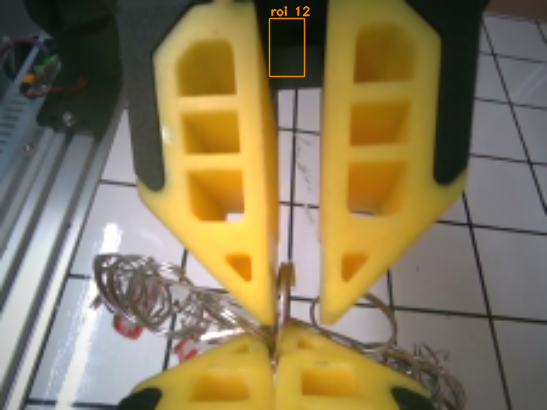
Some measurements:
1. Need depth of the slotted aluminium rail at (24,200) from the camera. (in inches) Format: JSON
{"value_in": 13.7}
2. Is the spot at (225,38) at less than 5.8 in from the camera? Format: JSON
{"value": true}
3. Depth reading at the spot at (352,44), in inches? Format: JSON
{"value_in": 2.6}
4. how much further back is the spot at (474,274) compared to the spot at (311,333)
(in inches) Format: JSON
{"value_in": 11.6}
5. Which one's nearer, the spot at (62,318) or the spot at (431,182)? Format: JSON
{"value": "spot at (431,182)"}
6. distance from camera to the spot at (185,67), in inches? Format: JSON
{"value_in": 2.8}
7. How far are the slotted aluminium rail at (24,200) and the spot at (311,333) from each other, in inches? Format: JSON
{"value_in": 14.3}
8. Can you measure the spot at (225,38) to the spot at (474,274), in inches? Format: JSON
{"value_in": 15.4}
